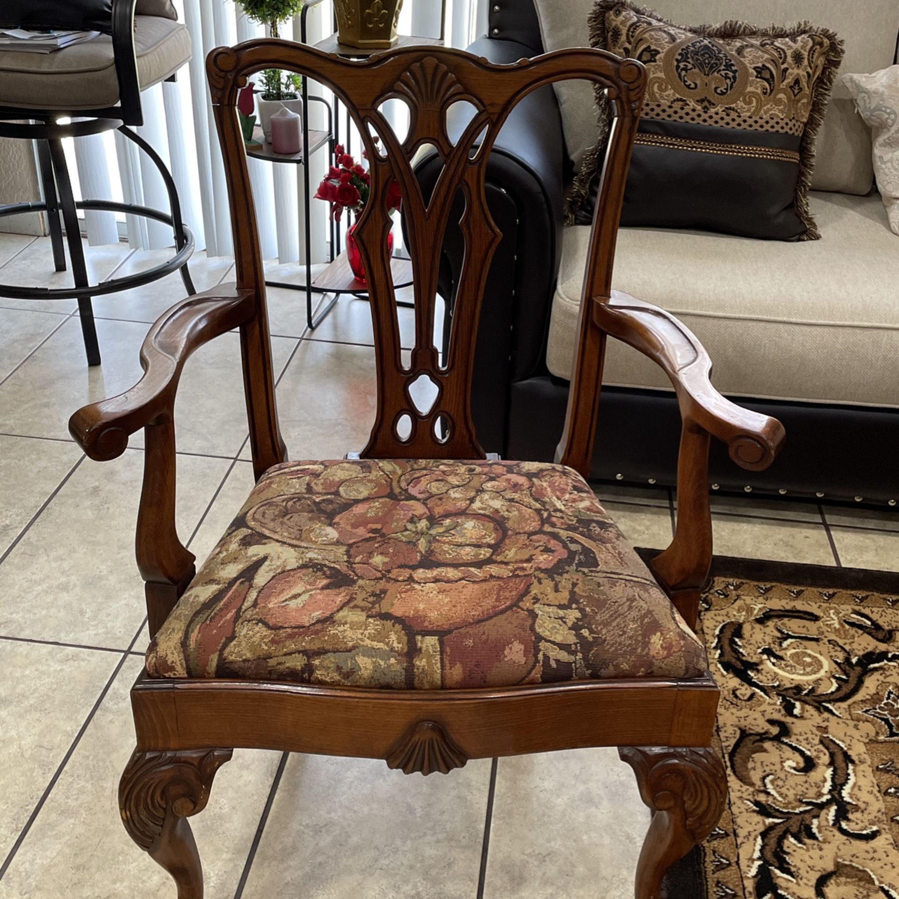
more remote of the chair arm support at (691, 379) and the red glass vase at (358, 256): red glass vase
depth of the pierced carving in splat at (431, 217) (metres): 1.81
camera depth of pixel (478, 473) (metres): 1.82
